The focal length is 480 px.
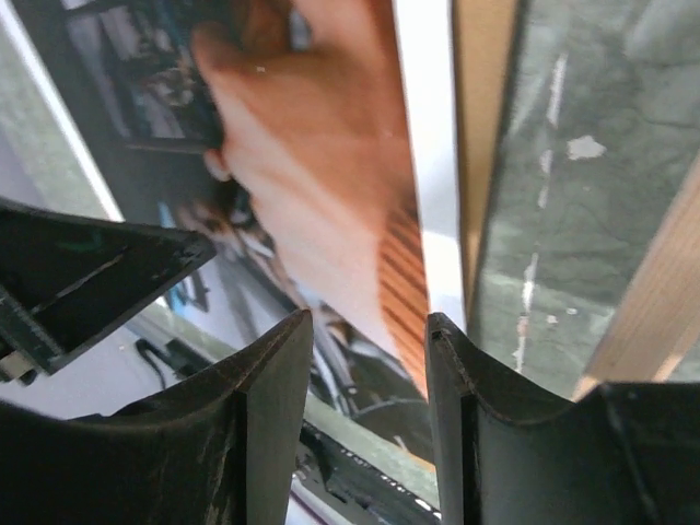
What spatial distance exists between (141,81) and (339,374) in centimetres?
17.8

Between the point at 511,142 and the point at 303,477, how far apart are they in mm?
381

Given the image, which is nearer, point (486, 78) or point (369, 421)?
point (486, 78)

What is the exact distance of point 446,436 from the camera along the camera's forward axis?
0.092 meters

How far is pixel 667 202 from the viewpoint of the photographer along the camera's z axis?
108 millimetres

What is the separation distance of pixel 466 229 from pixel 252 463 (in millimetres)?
95

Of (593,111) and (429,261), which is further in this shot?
(429,261)

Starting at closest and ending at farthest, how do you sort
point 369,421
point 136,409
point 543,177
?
point 136,409, point 543,177, point 369,421

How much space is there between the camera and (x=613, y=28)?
0.316 ft

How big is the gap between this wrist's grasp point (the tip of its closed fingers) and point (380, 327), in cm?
6.4

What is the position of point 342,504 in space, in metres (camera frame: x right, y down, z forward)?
(-0.006, 0.207, 0.405)

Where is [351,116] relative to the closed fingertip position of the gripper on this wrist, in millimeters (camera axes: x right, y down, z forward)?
(-5, -65, 4)

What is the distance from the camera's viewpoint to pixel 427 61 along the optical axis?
0.407ft

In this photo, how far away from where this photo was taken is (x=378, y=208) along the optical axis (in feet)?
0.554

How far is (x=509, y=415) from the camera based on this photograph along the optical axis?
6.3 cm

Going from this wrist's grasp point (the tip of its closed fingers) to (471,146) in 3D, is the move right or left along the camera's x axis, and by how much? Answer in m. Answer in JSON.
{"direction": "right", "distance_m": 0.028}

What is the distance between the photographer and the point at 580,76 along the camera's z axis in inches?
4.17

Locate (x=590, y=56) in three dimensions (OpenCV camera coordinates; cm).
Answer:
(5.4, -4.6, 10.2)

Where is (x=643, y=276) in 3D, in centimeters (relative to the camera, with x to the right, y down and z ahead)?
(7.9, 0.4, 12.1)

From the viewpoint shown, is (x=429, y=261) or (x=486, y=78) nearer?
(x=486, y=78)

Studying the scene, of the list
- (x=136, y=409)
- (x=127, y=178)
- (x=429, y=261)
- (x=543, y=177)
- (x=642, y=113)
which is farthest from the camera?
(x=127, y=178)

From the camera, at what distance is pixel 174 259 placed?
227 millimetres

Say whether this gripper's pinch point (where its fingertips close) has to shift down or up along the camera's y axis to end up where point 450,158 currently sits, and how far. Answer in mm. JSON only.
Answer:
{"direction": "up", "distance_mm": 48}

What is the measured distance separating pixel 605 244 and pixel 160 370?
0.471 m

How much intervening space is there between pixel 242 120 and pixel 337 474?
0.953 ft

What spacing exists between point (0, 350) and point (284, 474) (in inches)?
5.65

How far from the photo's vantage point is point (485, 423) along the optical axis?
61 mm
